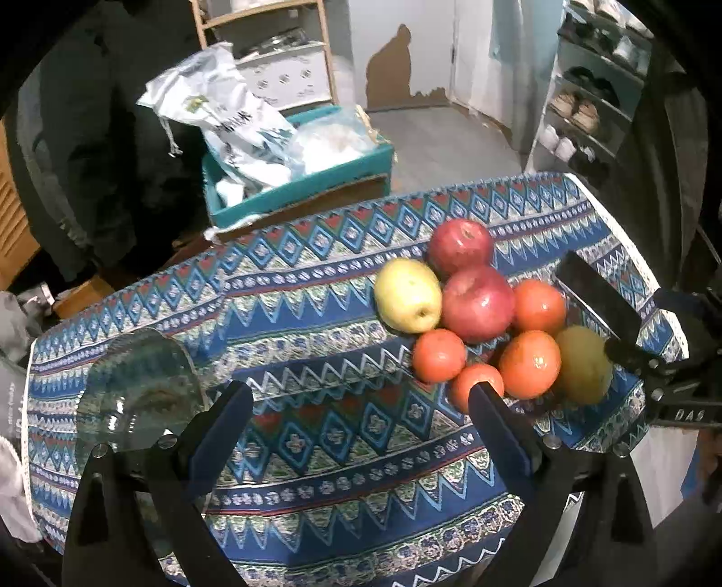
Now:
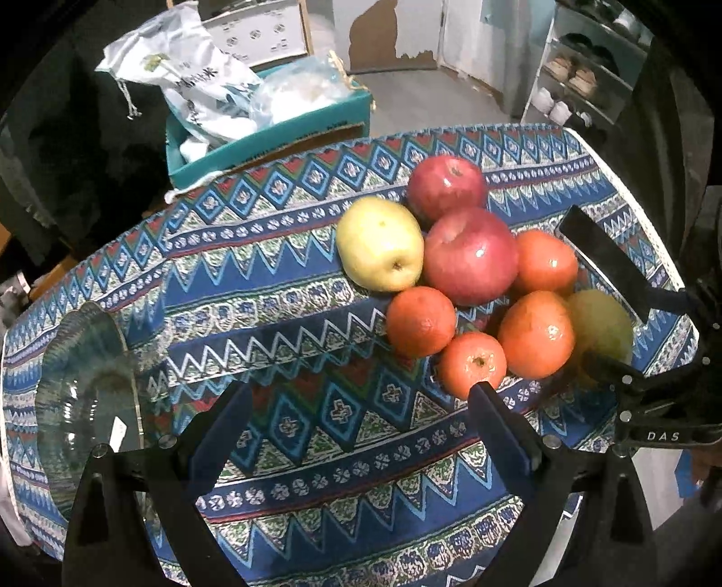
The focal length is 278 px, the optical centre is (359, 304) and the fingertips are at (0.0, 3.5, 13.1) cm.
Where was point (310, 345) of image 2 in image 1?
[352, 373]
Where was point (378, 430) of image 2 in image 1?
[405, 439]
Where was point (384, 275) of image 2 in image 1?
[412, 321]
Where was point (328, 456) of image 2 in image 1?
[365, 459]
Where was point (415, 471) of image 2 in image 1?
[433, 471]
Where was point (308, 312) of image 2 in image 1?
[351, 348]
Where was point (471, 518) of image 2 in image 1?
[478, 509]
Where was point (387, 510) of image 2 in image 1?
[411, 503]
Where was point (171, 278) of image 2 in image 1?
[231, 315]
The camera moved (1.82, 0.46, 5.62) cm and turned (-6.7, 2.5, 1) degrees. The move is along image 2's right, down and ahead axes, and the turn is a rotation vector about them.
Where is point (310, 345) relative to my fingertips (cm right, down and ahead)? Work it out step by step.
Match in image 1: (352, 373)
Lens distortion: small
Corrected for the turn = (352, 373) rotated by (6.7, -2.5, -1) degrees = (341, 340)
Disparity in x = 341 - 310 = 31 px
Pixels from centre = 341 - 359 = -18 px
Depth = (focal length × move right - pixels from centre × move ahead) / disparity = (278 × 1.82 - (-18) × 5.62) / 31 = (505.96 - (-101.16)) / 31 = 607.12 / 31 = 19.6 cm
Right of the camera = (x - centre x) × depth / focal length = (310 - 359) × 19.6 / 278 = -3.5 cm
Down from the camera = (y - centre y) × depth / focal length = (345 - 304) × 19.6 / 278 = 2.9 cm
Offset = (right, down, depth) - fingertips = (-3.5, 2.9, 19.6) - (0.0, 3.5, 13.1) = (-3.5, -0.6, 6.5) cm
Is that point where the fingertips would close? no
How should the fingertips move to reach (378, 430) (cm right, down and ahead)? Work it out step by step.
Match in image 1: (405, 439)
Lens distortion: too large to triangulate
Depth by eye ≈ 16.9 cm
Right of the camera ≈ 1.3 cm
Down from the camera ≈ 8.3 cm
Offset = (right, down, depth) - fingertips = (1.3, 8.3, 16.9) - (0.0, 3.5, 13.1) = (1.3, 4.8, 3.8) cm
Is that point where the fingertips would close? no
